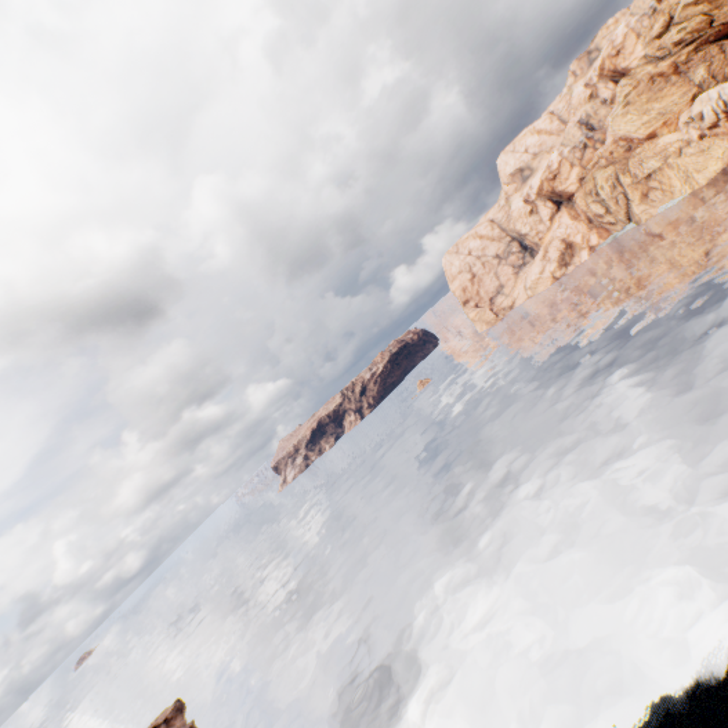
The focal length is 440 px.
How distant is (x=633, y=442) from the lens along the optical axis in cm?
4507

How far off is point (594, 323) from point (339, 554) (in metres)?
60.6

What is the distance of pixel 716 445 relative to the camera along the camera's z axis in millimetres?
37136

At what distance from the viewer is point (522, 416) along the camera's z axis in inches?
2736

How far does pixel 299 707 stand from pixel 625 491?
4239cm

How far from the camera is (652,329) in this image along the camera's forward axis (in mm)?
61174

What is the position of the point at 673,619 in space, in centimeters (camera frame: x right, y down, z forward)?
(1899, 1571, 2850)

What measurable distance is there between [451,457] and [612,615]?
4630cm

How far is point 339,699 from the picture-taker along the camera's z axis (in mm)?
46166

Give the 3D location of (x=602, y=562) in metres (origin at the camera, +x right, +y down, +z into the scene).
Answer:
(18.64, 15.54, 35.89)

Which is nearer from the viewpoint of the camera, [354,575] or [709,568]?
[709,568]

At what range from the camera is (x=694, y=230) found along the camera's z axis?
261ft

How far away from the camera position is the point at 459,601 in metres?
44.9

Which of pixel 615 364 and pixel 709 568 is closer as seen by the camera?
pixel 709 568

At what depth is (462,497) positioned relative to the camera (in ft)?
205

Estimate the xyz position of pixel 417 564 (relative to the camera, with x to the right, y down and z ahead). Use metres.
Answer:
(6.71, 25.29, 56.75)

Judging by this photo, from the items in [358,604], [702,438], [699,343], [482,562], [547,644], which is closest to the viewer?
[547,644]

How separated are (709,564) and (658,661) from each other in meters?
7.12

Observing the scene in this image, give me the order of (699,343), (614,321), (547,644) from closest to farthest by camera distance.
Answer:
1. (547,644)
2. (699,343)
3. (614,321)

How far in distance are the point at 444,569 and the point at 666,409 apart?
94.4 feet

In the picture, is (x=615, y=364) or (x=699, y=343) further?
(x=615, y=364)

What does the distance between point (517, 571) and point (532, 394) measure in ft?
121

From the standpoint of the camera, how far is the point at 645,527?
35648 millimetres
